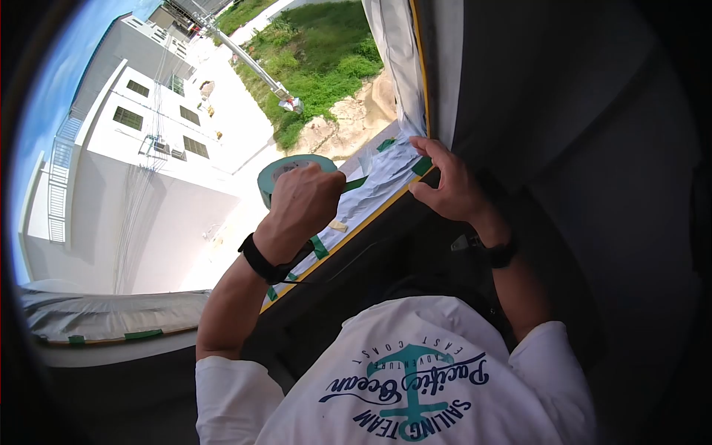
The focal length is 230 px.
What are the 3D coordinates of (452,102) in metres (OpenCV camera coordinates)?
(0.179, -0.233, 0.379)

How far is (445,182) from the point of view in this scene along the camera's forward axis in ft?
0.895

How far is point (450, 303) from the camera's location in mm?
370

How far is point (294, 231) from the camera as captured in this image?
25.6 cm

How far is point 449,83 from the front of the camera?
0.335m

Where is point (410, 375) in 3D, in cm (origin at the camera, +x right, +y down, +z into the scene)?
(6.0, 18.4, 22.1)

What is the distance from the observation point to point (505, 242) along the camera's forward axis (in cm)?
25.9

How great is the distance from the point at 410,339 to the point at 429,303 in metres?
0.105

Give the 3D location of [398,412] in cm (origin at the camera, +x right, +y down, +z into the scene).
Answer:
(3.8, 19.2, 16.7)

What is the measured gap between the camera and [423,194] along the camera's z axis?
0.283 meters

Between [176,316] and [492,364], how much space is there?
0.844 meters

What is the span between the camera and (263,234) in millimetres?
253

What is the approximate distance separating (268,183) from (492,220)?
0.325 metres

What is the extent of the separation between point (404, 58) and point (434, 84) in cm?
8.4

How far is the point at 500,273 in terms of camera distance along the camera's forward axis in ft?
1.018

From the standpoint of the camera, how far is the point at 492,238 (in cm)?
26.4
